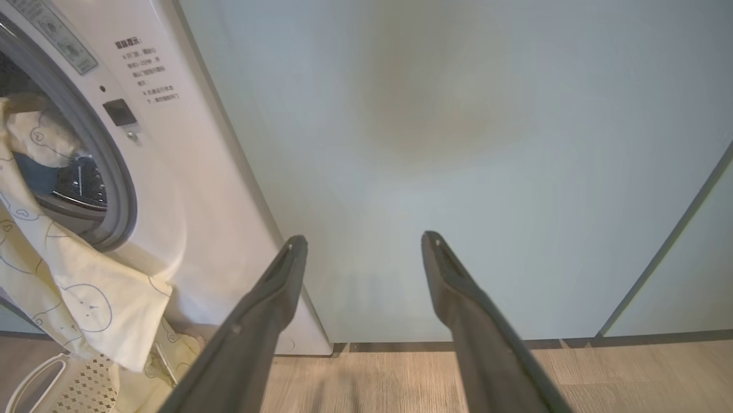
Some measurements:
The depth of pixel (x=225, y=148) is 24.1 cm.
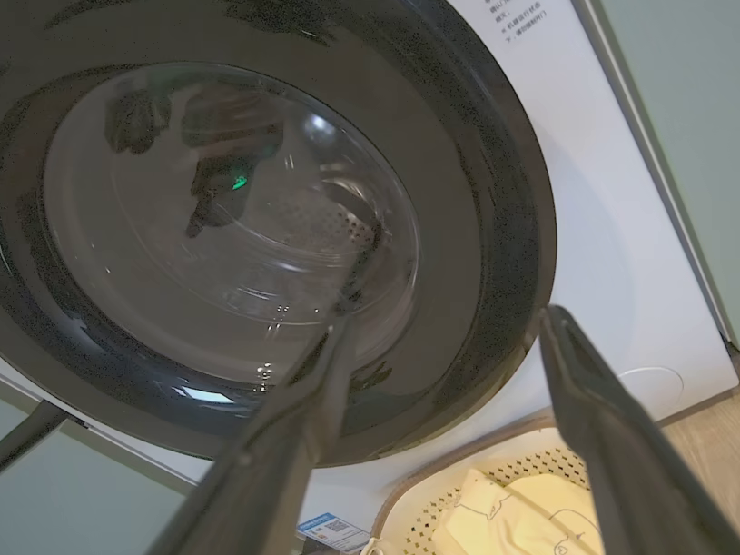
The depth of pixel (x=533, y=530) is 42.3 cm.
